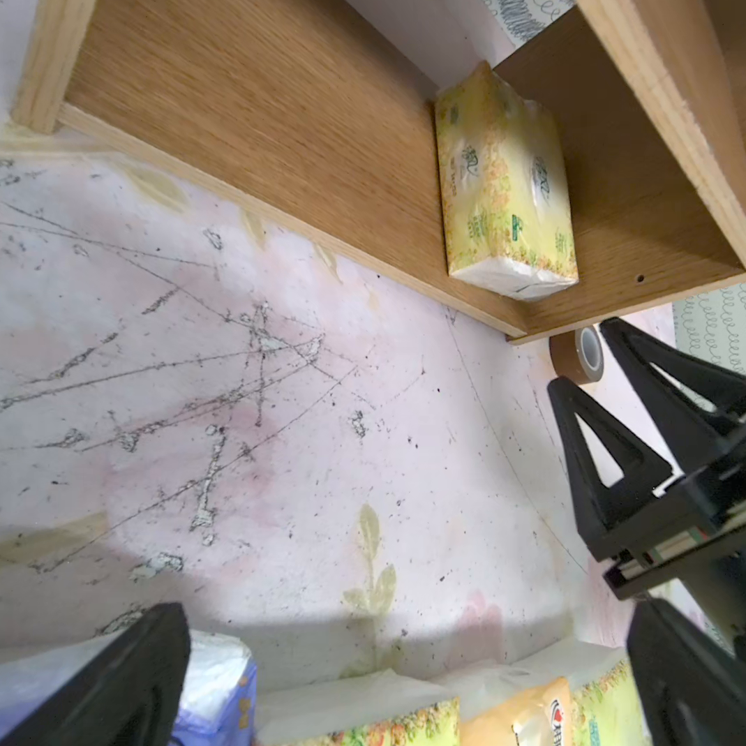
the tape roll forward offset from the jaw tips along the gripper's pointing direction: 310 mm
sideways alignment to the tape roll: right 144 mm
